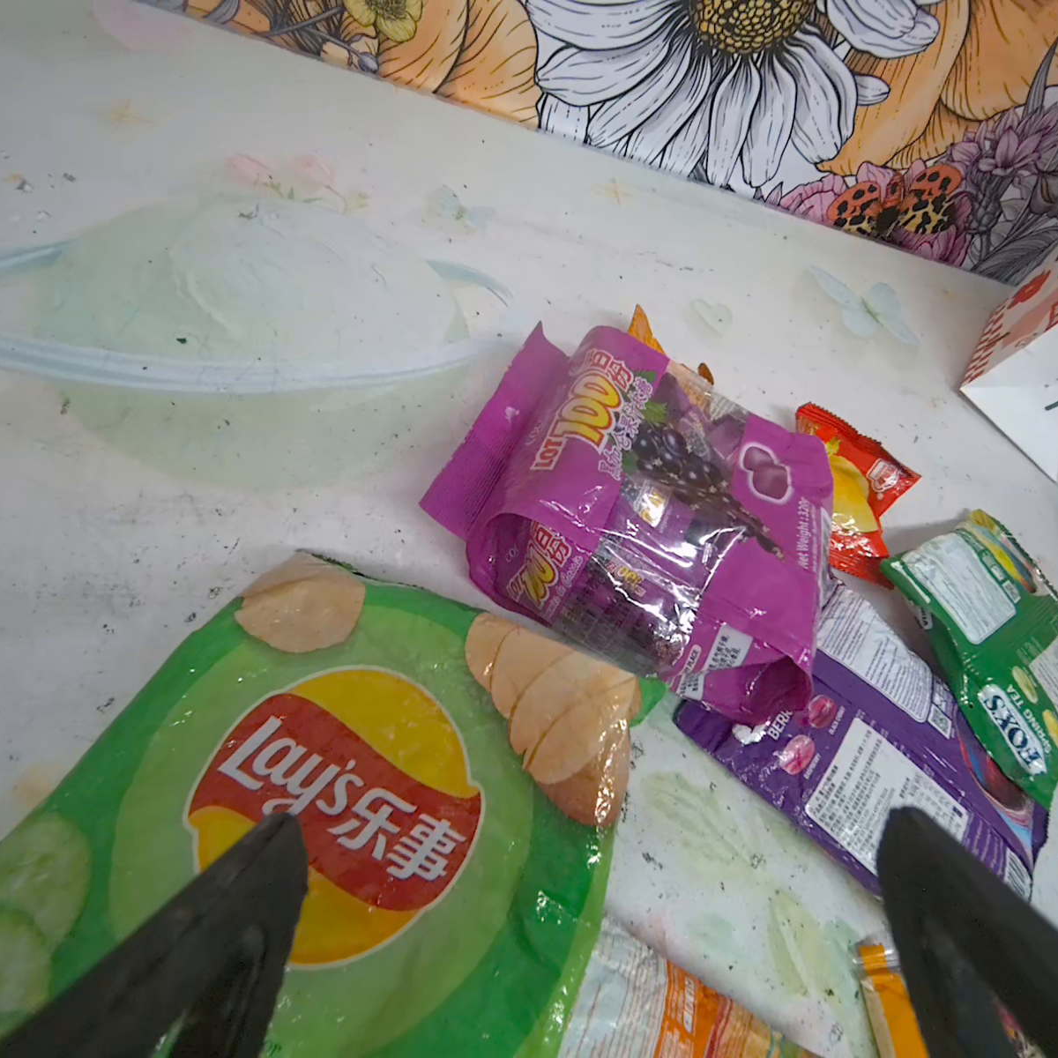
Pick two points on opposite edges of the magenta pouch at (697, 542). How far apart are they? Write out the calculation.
Real span: about 16.0 cm
Opposite edges: (476, 421), (818, 608)
Span in pixels = sqrt((818 - 476)^2 + (608 - 421)^2) = 390 px
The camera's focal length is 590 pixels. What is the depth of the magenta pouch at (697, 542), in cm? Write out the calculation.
Distance from the camera = focal length * real span / span in pixels = 590 * 16.0 / 390 = 24.2 cm
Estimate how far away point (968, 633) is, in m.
0.319
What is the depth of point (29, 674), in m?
0.198
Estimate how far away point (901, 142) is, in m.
0.578
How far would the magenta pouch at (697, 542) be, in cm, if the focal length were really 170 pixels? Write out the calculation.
Distance from the camera = focal length * real span / span in pixels = 170 * 16.0 / 390 = 7.0 cm
